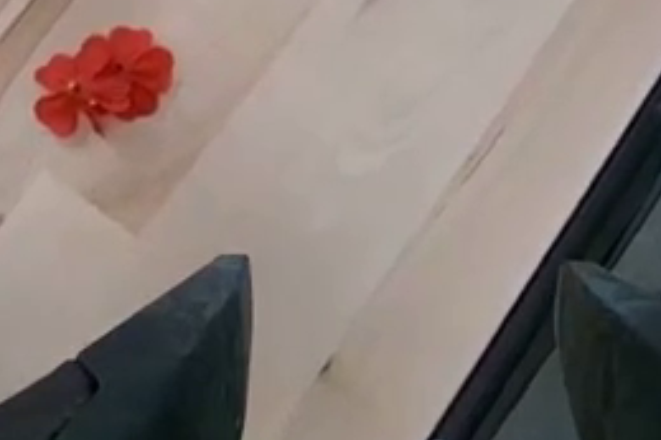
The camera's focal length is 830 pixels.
> Please tell me how long the stray red bloom at (113, 80) is.
Options: 0.11 metres | 0.05 metres
0.05 metres
